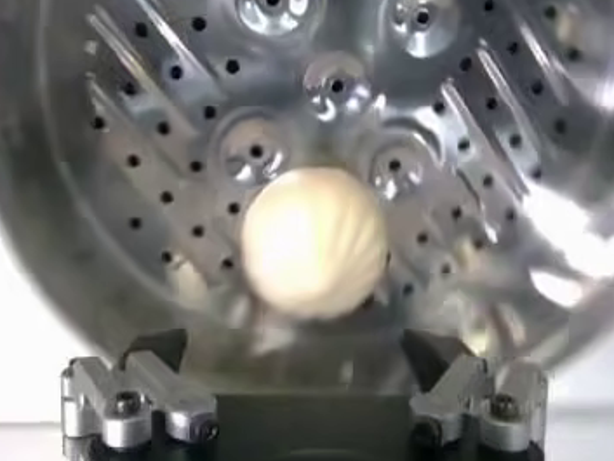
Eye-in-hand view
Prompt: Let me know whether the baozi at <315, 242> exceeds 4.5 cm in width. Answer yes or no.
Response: Yes.

